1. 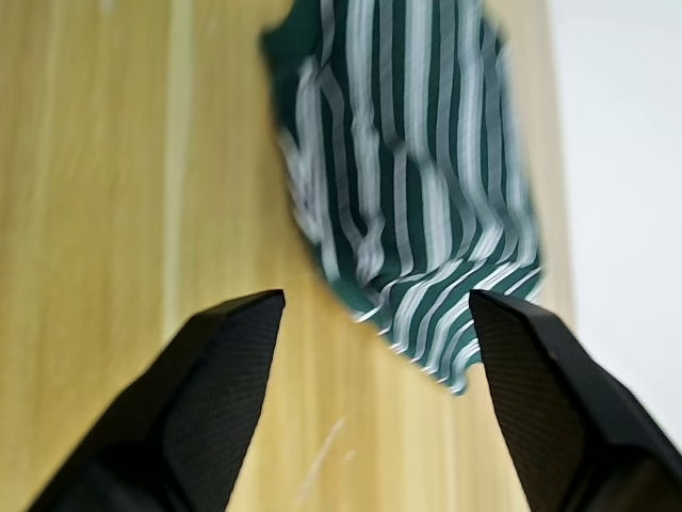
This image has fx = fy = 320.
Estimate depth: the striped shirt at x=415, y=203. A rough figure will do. 20 centimetres
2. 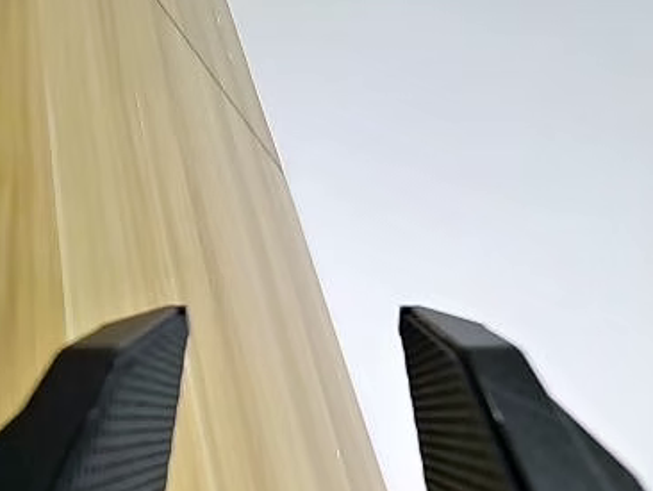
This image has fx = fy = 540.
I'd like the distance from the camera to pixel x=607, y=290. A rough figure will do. 64 centimetres
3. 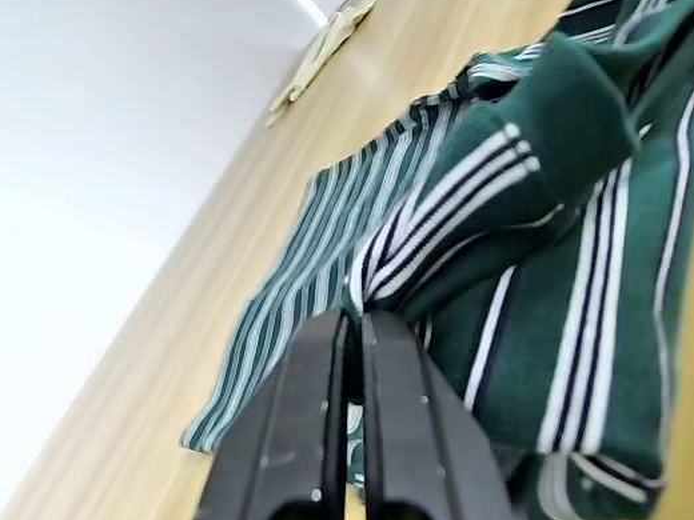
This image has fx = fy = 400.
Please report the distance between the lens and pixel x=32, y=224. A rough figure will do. 62 centimetres
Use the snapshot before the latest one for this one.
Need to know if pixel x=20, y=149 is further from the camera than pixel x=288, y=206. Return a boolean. false
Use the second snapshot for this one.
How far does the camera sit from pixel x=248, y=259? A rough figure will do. 55 centimetres
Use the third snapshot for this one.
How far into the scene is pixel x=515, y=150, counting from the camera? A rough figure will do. 8 centimetres
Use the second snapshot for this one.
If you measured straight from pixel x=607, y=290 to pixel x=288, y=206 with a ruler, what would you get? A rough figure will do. 38 centimetres
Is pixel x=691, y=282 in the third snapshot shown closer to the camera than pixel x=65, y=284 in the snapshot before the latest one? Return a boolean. true
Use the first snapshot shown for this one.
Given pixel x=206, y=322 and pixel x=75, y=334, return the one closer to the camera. pixel x=206, y=322
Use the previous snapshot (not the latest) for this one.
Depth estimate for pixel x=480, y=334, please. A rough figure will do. 8 centimetres
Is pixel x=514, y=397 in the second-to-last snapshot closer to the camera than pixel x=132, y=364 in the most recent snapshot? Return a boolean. true
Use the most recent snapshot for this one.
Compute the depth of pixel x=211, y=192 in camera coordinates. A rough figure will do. 85 centimetres
